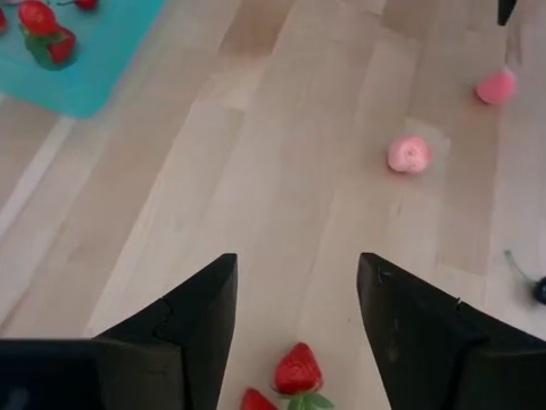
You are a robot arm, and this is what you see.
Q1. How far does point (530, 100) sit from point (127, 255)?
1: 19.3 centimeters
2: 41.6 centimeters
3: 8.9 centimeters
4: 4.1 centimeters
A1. 2

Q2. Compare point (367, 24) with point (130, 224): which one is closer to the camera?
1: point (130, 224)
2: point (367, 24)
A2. 1

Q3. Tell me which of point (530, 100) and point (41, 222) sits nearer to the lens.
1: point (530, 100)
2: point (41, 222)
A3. 2

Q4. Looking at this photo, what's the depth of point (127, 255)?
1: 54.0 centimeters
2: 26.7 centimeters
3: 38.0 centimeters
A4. 2

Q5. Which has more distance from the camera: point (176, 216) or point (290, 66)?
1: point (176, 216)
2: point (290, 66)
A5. 2

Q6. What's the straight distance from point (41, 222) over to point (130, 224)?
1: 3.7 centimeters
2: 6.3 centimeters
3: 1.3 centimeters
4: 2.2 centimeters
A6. 2

